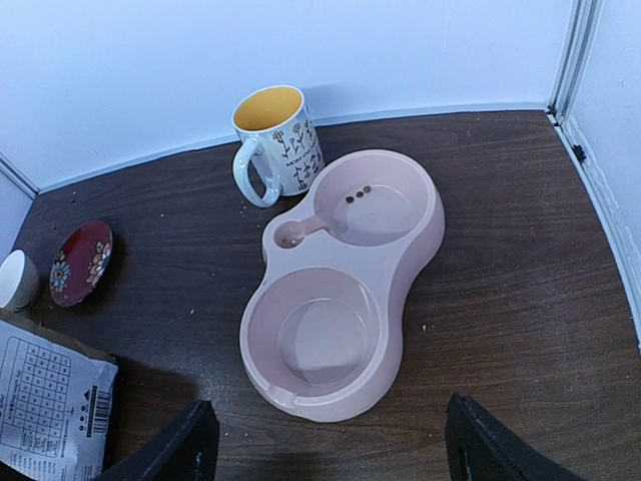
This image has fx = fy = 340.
distance camera to the spot at [430, 437] = 26.5 centimetres
closer to camera (the spot at [595, 215] vs the spot at [503, 91]) = the spot at [595, 215]
which farther the spot at [607, 370] or the spot at [594, 280] = the spot at [594, 280]
front-most of the spot at [547, 437], the spot at [504, 267] = the spot at [547, 437]
the spot at [547, 437] → the spot at [594, 280] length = 18.1 centimetres
